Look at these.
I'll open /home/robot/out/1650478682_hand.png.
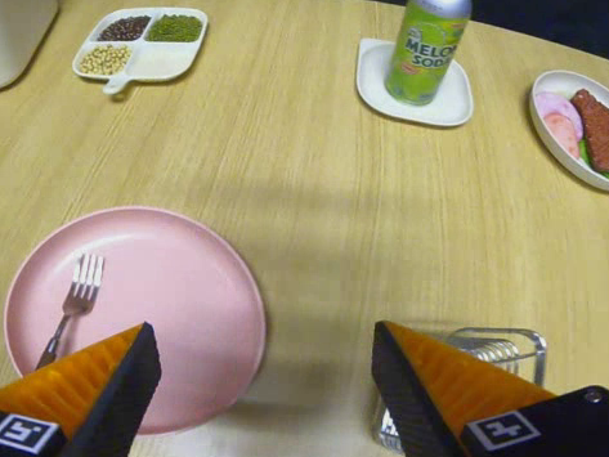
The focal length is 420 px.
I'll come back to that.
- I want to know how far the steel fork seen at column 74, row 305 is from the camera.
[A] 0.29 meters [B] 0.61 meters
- [A]
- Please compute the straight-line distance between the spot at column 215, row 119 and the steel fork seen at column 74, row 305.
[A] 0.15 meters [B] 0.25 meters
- [B]
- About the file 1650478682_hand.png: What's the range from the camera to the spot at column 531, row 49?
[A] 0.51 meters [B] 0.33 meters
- [A]
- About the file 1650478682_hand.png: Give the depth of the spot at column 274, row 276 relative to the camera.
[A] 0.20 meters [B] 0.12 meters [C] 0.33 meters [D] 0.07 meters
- [C]
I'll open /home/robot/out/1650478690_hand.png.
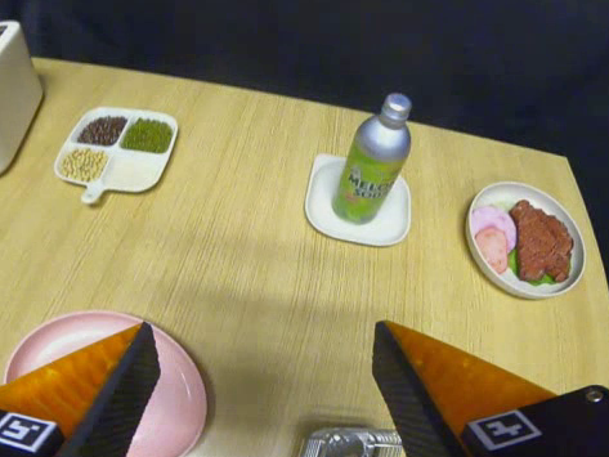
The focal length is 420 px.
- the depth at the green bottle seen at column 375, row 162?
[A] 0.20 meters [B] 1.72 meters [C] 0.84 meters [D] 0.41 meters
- [D]
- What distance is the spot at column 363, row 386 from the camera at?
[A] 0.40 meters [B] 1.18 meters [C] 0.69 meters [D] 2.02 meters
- [A]
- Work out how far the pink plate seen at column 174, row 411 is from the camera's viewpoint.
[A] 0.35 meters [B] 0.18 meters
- [A]
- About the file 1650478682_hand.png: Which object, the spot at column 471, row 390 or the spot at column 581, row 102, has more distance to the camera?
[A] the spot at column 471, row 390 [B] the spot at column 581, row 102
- [B]
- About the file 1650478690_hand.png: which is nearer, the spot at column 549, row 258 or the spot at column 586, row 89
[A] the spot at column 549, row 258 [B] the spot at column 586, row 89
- [A]
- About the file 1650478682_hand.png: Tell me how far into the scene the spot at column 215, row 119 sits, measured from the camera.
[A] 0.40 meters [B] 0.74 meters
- [A]
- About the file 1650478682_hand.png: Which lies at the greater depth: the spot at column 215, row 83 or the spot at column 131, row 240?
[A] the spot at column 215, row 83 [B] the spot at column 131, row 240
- [A]
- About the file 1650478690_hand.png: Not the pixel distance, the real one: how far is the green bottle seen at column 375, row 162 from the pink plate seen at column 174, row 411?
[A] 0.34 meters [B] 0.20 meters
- [A]
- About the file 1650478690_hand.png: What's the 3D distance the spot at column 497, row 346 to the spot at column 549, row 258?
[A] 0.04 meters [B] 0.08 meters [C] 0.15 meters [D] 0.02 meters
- [C]
